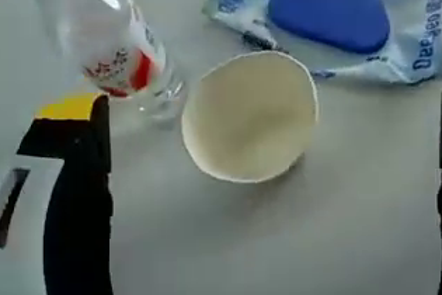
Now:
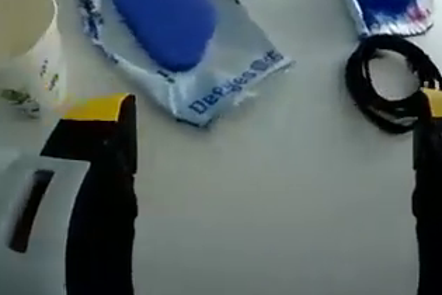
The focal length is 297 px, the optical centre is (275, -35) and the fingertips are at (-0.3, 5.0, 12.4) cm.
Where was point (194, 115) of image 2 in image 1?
[425, 71]
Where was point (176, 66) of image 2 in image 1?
[376, 46]
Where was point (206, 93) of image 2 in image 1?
[418, 50]
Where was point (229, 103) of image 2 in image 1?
out of view
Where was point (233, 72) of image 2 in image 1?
[420, 22]
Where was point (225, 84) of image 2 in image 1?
[425, 35]
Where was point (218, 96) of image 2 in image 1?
[429, 46]
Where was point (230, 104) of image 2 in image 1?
out of view
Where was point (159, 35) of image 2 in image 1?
[345, 30]
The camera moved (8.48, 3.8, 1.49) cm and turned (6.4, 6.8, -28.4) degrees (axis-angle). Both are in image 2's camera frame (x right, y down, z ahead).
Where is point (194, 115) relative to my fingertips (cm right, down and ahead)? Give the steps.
Match in image 1: (425, 71)
Lens distortion: too large to triangulate
Depth: about 17.0 cm
Right of the camera: about -5.2 cm
Down from the camera: about 9.7 cm
From the fingertips = (right, down, depth) - fingertips = (-5.2, 9.7, 17.0) - (-0.3, 5.0, 12.4) = (-4.9, 4.7, 4.6) cm
Between the fingers? no
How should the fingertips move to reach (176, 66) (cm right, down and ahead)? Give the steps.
Match in image 1: (376, 46)
Lens distortion: too large to triangulate
Depth: about 20.5 cm
Right of the camera: about -7.4 cm
Down from the camera: about 7.5 cm
From the fingertips = (right, down, depth) - fingertips = (-7.4, 7.5, 20.5) - (-0.3, 5.0, 12.4) = (-7.1, 2.5, 8.1) cm
Between the fingers? no
